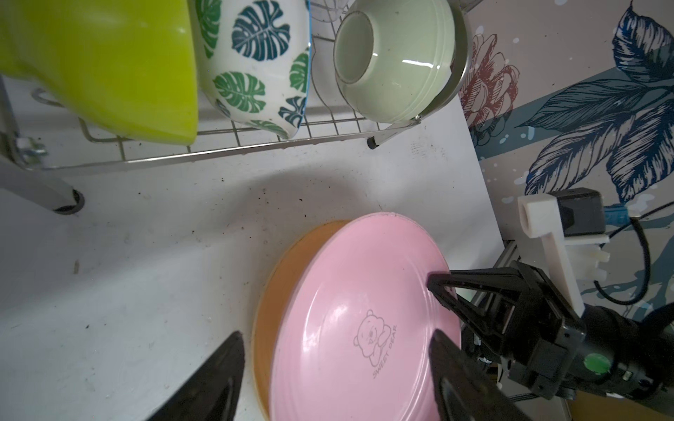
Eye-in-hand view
What advance is still needed to bring the fingertips level with the pale green bowl at (394, 41) (centimeters)? Answer in a sentence. Answer: The gripper's remaining advance to be level with the pale green bowl at (394, 41) is 15.8 cm.
Which is nearer to the fingertips of the gripper, the pink plate at (363, 314) or the dish rack at (54, 145)? Answer in a sentence. Answer: In the comparison of the pink plate at (363, 314) and the dish rack at (54, 145), the gripper's nearest is the pink plate.
What's the approach distance from the fingertips to the leaf-patterned bowl at (251, 35) (centimeters)? Answer in a sentence. Answer: The approach depth from the fingertips to the leaf-patterned bowl at (251, 35) is about 6.6 cm.
To aim at the pale green bowl at (394, 41), where should the TCP go, across and up or down (centimeters)? Answer in a sentence. Answer: The in-plane displacement between the gripper axis and the pale green bowl at (394, 41) amounts to 4.9 cm right and 11.2 cm up.
